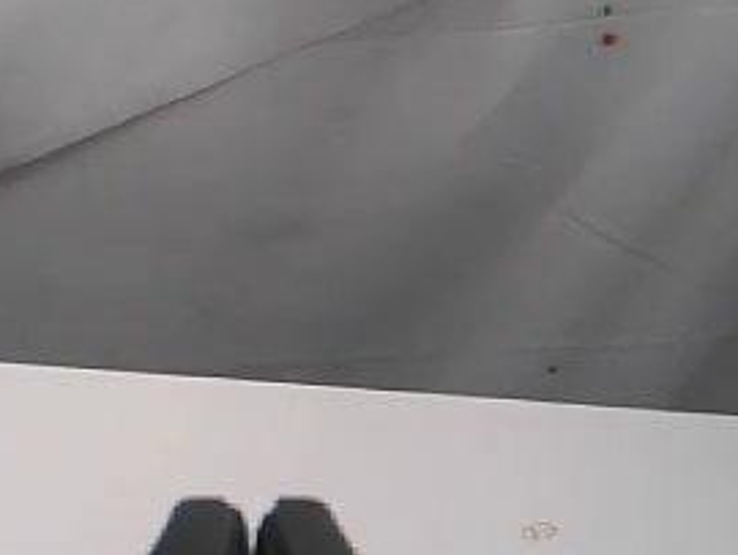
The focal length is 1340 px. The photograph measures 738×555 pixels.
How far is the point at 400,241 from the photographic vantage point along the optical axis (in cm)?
98.7

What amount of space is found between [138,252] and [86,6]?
185 millimetres

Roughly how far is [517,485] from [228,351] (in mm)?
431

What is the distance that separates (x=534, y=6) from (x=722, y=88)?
0.139 m

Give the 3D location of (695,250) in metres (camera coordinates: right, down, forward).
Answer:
(0.228, -0.019, 0.982)

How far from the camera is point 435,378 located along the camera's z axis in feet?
3.369

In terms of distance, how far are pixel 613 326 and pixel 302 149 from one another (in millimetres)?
262

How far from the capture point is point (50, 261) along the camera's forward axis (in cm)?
99.6

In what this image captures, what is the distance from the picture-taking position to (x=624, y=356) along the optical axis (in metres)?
1.015

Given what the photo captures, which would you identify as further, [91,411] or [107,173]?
[107,173]

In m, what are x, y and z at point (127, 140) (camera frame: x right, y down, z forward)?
(-0.174, -0.099, 0.959)

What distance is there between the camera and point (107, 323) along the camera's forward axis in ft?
3.329

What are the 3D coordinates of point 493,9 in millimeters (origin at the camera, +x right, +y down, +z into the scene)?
(83, -181, 924)

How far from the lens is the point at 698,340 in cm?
100.7

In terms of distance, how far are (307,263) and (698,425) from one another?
371 mm

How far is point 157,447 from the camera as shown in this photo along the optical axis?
644 mm

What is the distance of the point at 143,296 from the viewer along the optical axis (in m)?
1.005

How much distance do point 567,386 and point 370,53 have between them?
292mm

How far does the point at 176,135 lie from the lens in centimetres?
95.7
